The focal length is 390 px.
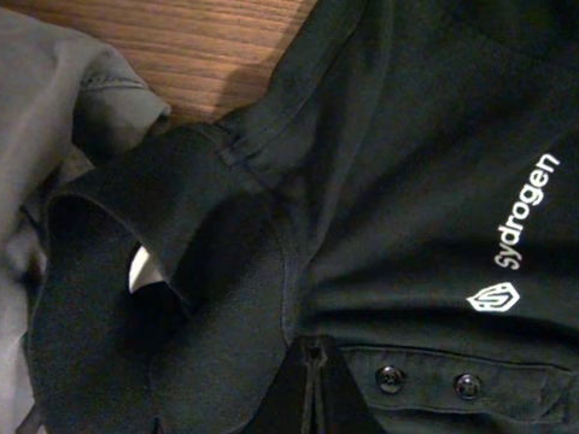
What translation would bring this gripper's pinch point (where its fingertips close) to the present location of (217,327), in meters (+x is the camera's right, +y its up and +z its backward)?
(-0.033, -0.008, -0.057)

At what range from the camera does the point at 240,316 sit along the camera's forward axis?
158 millimetres

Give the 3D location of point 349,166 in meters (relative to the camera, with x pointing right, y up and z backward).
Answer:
(0.027, 0.022, -0.175)

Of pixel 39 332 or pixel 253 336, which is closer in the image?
pixel 39 332

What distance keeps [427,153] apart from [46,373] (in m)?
0.17

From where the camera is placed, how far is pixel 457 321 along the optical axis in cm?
17.6

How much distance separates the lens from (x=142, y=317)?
16.2 cm

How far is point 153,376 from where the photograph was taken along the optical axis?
153 mm

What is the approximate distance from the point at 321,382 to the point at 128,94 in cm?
13.7

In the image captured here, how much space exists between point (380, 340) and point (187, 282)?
90mm

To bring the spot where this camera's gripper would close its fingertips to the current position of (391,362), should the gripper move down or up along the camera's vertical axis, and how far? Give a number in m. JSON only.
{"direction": "down", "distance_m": 0.033}

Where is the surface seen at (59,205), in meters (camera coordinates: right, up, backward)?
(-0.072, 0.004, -0.128)

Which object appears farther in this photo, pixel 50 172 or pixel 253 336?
pixel 253 336

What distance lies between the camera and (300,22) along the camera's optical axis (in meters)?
0.18

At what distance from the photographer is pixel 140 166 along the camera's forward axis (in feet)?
0.46

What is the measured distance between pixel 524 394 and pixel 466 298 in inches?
2.15

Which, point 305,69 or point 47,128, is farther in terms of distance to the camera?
point 305,69

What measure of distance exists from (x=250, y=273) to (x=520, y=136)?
137 mm

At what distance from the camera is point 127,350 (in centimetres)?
15.4

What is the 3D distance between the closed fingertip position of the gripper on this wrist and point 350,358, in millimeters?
92

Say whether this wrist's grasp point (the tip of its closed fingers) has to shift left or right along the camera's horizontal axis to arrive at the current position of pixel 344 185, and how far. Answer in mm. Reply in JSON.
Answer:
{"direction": "right", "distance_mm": 19}

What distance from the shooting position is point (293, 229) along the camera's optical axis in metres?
0.17

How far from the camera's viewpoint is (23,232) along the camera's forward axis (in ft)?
0.43

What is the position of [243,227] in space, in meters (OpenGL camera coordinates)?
(-0.019, -0.004, -0.167)

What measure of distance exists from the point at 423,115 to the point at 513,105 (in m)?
0.04
